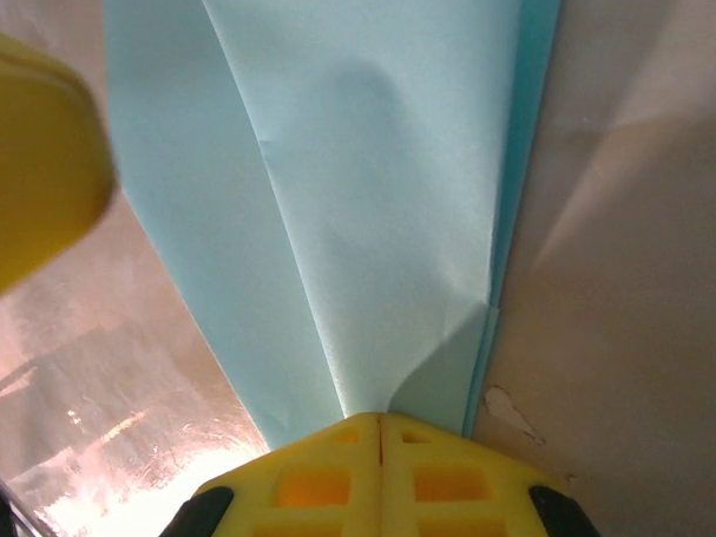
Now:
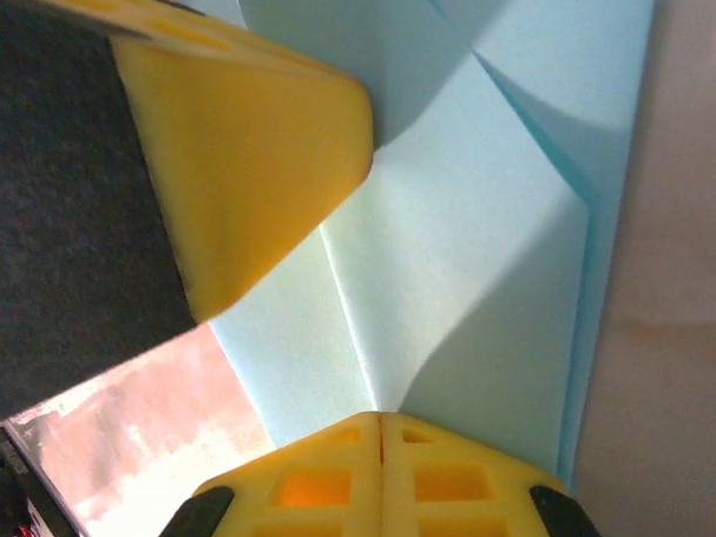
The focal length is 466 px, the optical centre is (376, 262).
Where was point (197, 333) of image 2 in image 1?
[128, 243]
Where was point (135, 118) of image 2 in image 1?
out of view
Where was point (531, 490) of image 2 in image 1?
on the gripper
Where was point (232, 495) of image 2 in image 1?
on the gripper
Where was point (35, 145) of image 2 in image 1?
out of view
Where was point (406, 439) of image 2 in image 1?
on the gripper
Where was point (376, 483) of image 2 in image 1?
on the gripper
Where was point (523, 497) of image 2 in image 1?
on the gripper
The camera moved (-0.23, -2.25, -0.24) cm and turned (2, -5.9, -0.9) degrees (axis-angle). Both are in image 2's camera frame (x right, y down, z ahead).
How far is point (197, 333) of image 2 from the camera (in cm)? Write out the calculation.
Same point in image 1: (128, 243)
Lens distortion: small
Without the rotation = (128, 243) rotated by (-2, 5.9, 0.9) degrees = (187, 256)
Parallax in y = 256 - 333 = -77 px
Pixels from centre = 256 - 262 = -6 px
Depth = (focal length * move down - pixels from centre * move ahead) / parallax = (466 * (-2.25) - (-6) * (-0.24)) / (-77) = (-1048.5 - 1.44) / (-77) = -1049.94 / (-77) = 13.6 cm
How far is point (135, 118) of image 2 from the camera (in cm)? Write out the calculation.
Same point in image 1: out of view, so can't triangulate
Estimated depth: about 4.6 cm
